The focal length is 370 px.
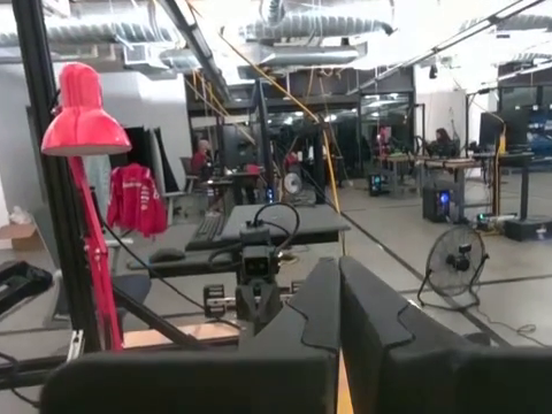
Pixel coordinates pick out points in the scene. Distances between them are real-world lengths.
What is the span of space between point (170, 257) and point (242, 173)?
10.057 ft

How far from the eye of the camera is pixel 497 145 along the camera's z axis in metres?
4.050

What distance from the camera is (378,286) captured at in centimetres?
8.1

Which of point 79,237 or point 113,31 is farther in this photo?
point 113,31

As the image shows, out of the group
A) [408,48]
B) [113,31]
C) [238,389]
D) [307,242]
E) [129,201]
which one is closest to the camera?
[238,389]

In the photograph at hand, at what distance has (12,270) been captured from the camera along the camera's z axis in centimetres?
92.0

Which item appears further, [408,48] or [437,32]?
[408,48]

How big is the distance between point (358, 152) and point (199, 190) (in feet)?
9.252

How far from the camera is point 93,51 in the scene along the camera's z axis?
504.1cm

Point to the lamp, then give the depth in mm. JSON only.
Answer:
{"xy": [84, 113], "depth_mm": 566}

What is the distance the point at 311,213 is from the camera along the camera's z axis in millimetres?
1575

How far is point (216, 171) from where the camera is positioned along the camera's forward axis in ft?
15.498

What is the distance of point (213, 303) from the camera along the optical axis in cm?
64.2

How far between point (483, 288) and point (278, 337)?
3.478m

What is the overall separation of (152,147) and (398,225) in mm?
3610

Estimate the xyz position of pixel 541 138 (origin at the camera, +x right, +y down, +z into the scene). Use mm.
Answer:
(3928, -1016, 5224)

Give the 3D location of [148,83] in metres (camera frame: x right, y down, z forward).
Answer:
(-1.825, -1.788, 5.534)

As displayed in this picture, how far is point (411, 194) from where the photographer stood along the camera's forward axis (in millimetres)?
6538
